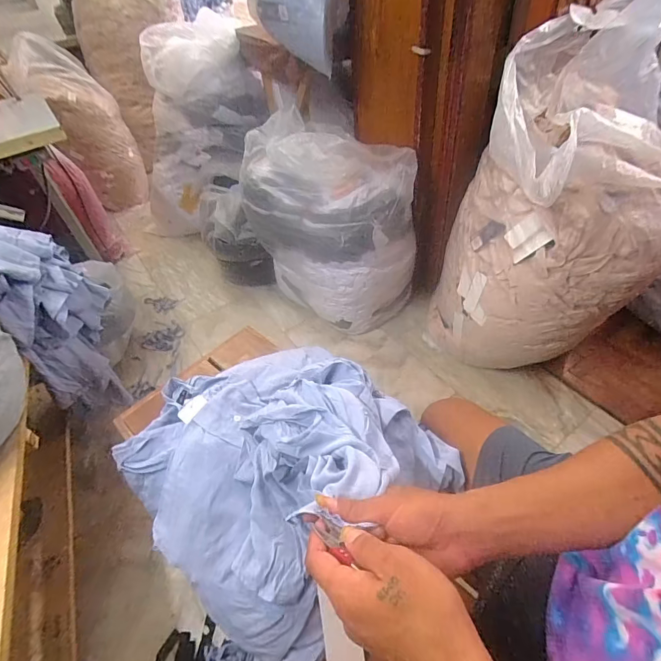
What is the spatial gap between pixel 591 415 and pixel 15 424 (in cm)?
139.0

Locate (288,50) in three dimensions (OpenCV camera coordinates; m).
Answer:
(-0.120, -0.811, 1.128)

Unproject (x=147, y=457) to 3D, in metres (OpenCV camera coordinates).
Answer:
(-0.297, 0.207, 0.659)

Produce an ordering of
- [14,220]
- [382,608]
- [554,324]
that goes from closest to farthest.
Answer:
[382,608] < [554,324] < [14,220]

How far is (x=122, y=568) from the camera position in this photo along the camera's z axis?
994 millimetres

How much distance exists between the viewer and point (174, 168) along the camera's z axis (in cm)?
177.5

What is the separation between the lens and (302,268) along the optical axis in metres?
1.389

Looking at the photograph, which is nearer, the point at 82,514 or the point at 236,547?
the point at 236,547

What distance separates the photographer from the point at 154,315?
1.601 metres

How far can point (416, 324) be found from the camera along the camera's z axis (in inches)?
59.82

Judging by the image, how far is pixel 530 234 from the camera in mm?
962

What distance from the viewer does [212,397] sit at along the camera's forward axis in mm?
635

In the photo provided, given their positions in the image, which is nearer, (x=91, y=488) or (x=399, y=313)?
(x=91, y=488)

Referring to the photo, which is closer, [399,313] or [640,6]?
[640,6]

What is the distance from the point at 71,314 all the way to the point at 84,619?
0.700 metres

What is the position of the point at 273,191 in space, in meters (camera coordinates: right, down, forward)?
(-0.183, -0.447, 1.264)

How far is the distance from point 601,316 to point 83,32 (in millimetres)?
2568

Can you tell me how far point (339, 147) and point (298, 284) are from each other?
1.686ft

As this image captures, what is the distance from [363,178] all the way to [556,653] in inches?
43.94

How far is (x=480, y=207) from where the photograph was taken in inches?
43.89

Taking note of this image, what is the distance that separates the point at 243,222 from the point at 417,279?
2.365 ft

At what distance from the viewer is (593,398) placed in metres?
1.215

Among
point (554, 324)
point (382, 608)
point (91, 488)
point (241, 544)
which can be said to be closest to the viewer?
point (382, 608)
